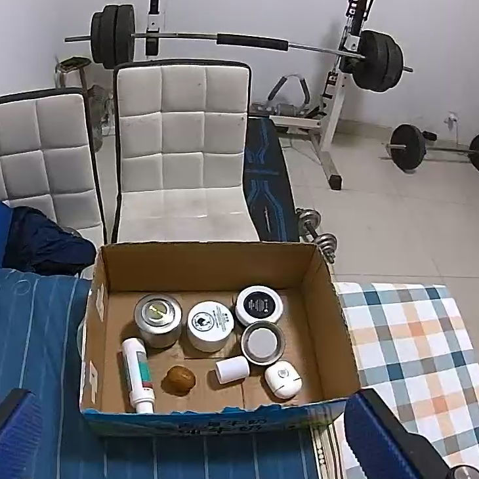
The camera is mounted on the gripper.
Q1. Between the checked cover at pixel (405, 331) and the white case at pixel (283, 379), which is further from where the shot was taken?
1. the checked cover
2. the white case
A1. 1. the checked cover

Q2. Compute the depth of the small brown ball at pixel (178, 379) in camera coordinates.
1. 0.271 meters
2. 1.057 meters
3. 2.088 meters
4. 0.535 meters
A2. 4. 0.535 meters

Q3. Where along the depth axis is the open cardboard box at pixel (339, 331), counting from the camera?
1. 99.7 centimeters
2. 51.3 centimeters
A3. 2. 51.3 centimeters

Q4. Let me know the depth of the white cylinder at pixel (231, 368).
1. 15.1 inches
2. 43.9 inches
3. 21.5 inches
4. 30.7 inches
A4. 3. 21.5 inches

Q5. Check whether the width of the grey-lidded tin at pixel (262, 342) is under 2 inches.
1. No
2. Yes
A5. 1. No

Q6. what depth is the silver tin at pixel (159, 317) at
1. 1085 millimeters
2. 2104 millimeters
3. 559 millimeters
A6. 3. 559 millimeters

